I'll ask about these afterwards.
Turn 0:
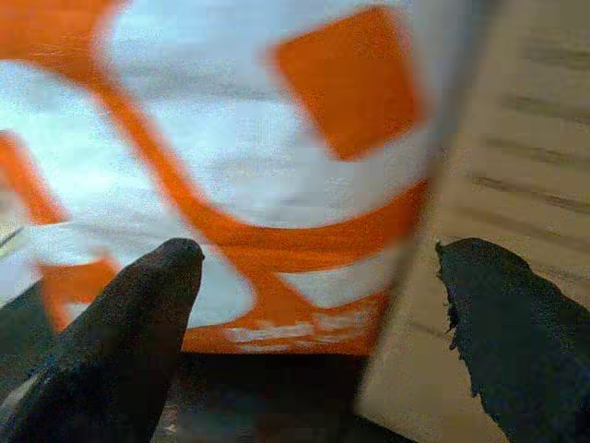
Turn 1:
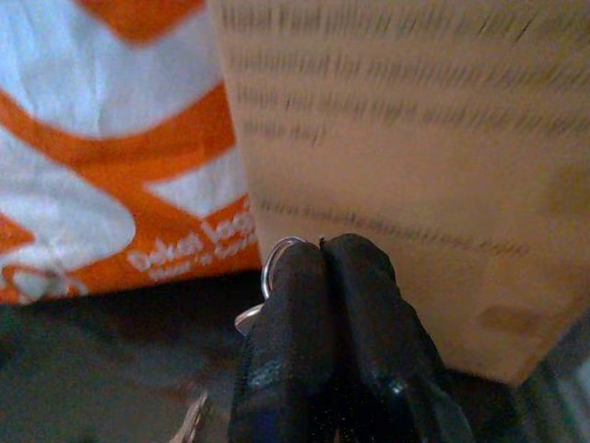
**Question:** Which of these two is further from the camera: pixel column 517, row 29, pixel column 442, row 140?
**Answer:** Pixel column 442, row 140 is deeper.

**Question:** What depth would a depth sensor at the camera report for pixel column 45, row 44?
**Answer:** Its depth is about 171 mm.

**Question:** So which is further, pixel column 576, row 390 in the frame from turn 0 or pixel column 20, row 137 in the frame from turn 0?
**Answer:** I'd go with pixel column 20, row 137 in the frame from turn 0.

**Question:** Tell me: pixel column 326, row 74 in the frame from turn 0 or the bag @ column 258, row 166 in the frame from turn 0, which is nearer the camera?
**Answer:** Pixel column 326, row 74 in the frame from turn 0 is nearer.

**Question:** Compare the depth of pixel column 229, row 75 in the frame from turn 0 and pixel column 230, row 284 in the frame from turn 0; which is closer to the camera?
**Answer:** Closer: pixel column 229, row 75 in the frame from turn 0

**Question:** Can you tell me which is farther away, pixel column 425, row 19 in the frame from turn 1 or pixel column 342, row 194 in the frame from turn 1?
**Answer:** Farther: pixel column 342, row 194 in the frame from turn 1

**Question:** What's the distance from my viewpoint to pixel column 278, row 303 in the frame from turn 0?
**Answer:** About 231 mm from the camera.

